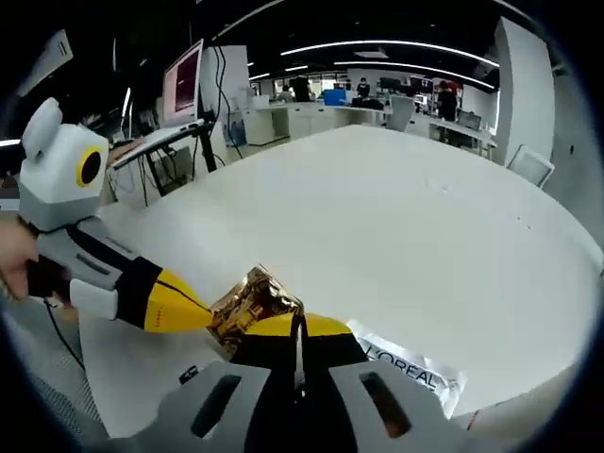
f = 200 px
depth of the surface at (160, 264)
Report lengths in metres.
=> Its depth is about 0.209 metres.
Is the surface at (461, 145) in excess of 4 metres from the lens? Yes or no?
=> no
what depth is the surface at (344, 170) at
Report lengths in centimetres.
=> 39.6 centimetres, roughly.
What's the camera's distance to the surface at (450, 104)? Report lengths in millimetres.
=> 2295 millimetres or so.
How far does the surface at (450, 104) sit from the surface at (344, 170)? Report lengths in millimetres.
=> I'd say 3869 millimetres.
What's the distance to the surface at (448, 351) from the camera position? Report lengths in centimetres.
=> 10.4 centimetres.
